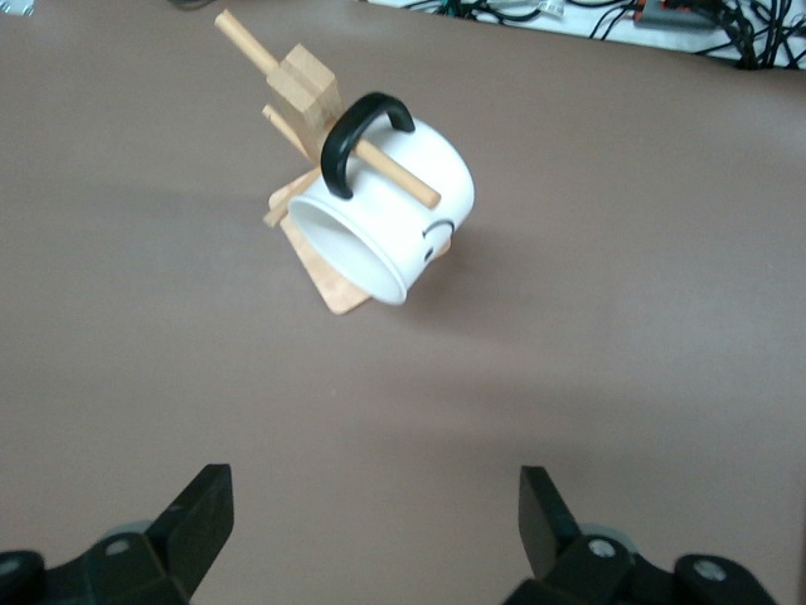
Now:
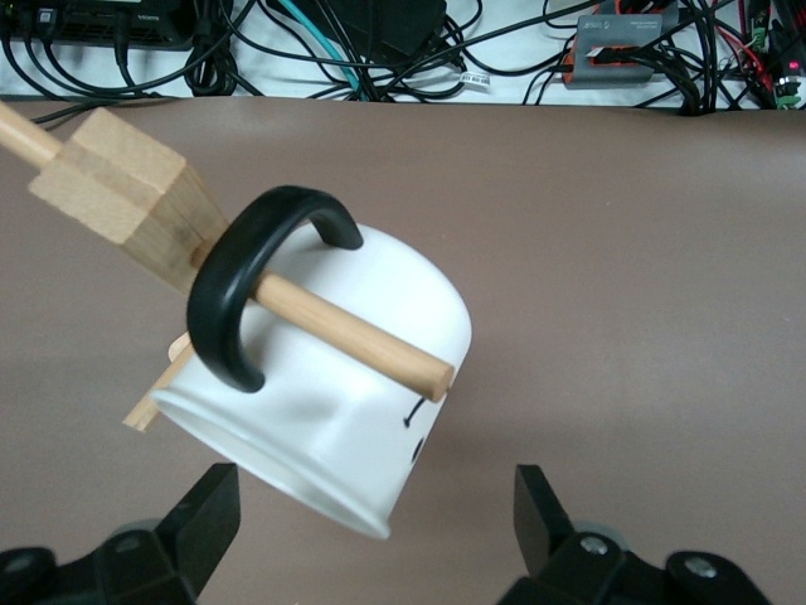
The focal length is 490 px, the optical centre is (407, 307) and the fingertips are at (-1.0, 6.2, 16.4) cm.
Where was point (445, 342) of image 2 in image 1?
[450, 201]
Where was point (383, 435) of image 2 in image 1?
[410, 237]
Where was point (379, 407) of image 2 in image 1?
[409, 222]
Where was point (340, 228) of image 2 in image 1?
[403, 120]
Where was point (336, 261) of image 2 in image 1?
[397, 138]
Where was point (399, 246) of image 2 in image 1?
[436, 134]
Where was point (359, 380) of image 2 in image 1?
[400, 203]
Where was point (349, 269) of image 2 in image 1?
[403, 143]
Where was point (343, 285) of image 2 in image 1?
[398, 151]
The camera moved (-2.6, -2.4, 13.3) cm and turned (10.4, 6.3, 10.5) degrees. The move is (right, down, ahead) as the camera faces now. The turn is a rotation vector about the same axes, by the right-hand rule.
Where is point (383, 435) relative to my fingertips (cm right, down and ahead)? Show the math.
In image 1: (410, 237)
Lens distortion: small
Corrected for the turn = (410, 237) rotated by (-10.4, -6.3, -10.5) degrees = (352, 331)
Shift in y = 331 - 435 = -104 px
Pixels from centre = 331 - 307 = 24 px
Depth = (focal length * move down - pixels from centre * move ahead) / shift = (490 * (-2.4) - 24 * 13.3) / (-104) = (-1176 - 319.2) / (-104) = -1495.2 / (-104) = 14.4 cm
Right of the camera = (x - centre x) * depth / focal length = (383 - 407) * 14.4 / 490 = -0.7 cm
Down from the camera = (y - centre y) * depth / focal length = (435 - 307) * 14.4 / 490 = 3.8 cm
Offset = (right, down, depth) - fingertips = (-0.7, 3.8, 14.4) - (-1.0, 6.2, 16.4) = (0.3, -2.4, -2.0) cm
Is that point where the fingertips would close? no
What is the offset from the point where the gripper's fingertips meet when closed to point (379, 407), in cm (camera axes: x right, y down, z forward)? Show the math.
In image 1: (409, 222)
Lens distortion: small
Corrected for the turn = (409, 222) rotated by (-10.4, -6.3, -10.5) degrees = (348, 317)
Shift in y = 317 - 407 = -90 px
Pixels from centre = 317 - 307 = 10 px
Depth = (focal length * move down - pixels from centre * move ahead) / shift = (490 * (-2.4) - 10 * 13.3) / (-90) = (-1176 - 133) / (-90) = -1309 / (-90) = 14.5 cm
Right of the camera = (x - centre x) * depth / focal length = (379 - 407) * 14.5 / 490 = -0.8 cm
Down from the camera = (y - centre y) * depth / focal length = (407 - 307) * 14.5 / 490 = 3.0 cm
Offset = (right, down, depth) - fingertips = (-0.8, 3.0, 14.5) - (-1.0, 6.2, 16.4) = (0.2, -3.2, -1.9) cm
Is that point where the fingertips would close? no
